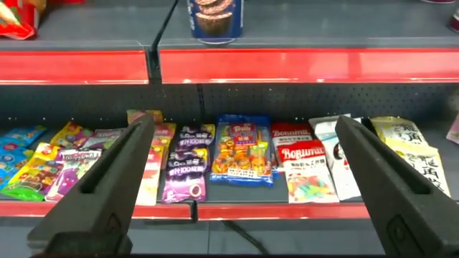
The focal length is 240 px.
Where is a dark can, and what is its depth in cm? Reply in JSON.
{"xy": [216, 14], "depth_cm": 25.9}
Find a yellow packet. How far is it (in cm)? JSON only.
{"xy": [396, 129], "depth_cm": 72.6}
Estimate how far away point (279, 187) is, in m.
0.609
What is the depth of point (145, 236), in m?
0.911
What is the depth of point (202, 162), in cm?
65.1
